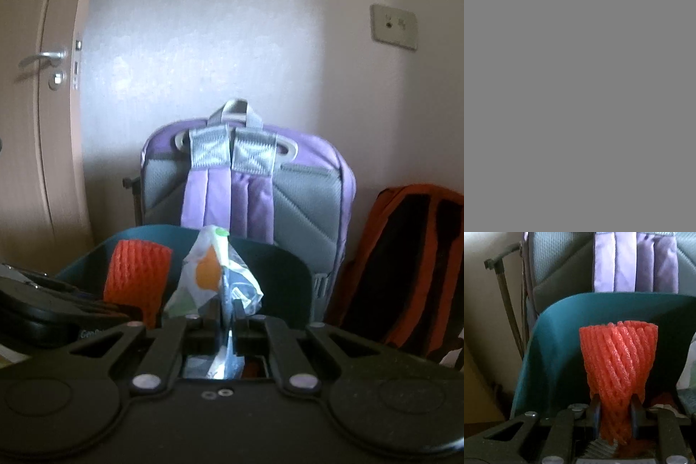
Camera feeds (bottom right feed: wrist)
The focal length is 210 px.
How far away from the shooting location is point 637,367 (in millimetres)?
131

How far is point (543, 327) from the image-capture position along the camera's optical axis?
0.21 metres

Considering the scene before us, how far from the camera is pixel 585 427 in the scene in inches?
3.67

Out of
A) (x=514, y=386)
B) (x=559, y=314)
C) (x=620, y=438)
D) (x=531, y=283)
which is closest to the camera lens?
(x=620, y=438)

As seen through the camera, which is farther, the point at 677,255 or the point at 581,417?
the point at 677,255

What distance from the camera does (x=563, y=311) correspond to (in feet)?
0.78

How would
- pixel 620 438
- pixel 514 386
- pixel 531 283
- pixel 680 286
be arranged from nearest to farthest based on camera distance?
pixel 620 438, pixel 680 286, pixel 531 283, pixel 514 386

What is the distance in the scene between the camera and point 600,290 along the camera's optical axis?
247 mm

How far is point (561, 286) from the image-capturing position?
286 millimetres

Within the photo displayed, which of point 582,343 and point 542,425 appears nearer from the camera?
point 542,425

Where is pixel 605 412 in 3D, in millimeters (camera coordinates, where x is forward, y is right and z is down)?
(130, 15, 41)

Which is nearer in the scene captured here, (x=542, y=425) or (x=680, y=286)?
(x=542, y=425)

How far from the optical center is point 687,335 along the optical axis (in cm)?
26.1

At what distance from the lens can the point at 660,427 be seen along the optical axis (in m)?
0.08

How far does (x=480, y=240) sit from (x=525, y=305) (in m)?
0.21

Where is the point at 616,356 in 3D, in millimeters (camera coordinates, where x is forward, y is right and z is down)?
(129, 22, 6)

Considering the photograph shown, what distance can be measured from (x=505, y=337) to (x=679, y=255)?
0.56 metres

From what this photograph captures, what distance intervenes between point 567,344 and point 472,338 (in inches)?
20.83

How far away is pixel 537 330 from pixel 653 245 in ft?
0.56

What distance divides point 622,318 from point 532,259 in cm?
14.5

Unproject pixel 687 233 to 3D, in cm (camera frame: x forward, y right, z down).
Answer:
(21.9, 13.2, -15.1)

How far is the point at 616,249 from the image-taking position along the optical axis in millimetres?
228

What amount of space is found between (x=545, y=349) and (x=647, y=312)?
133 mm
